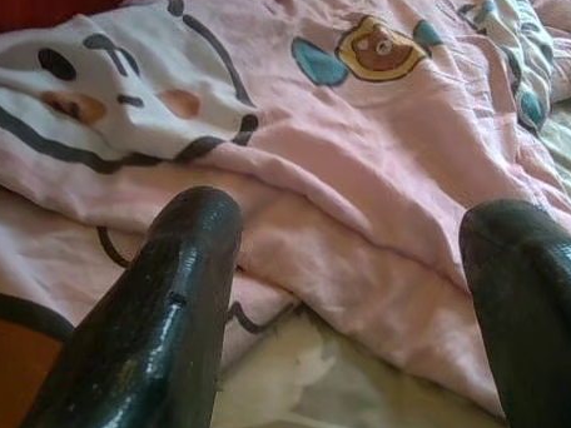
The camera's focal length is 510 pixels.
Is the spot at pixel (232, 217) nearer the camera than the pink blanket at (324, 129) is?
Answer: yes
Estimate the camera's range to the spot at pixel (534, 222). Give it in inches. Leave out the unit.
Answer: 3.3
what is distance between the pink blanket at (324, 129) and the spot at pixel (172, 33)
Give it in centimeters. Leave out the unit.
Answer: 12.1
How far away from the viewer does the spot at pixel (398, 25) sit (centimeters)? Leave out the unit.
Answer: 42.6
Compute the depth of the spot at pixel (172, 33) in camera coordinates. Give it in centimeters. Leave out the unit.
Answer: 33.2
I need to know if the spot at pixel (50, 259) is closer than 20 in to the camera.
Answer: yes
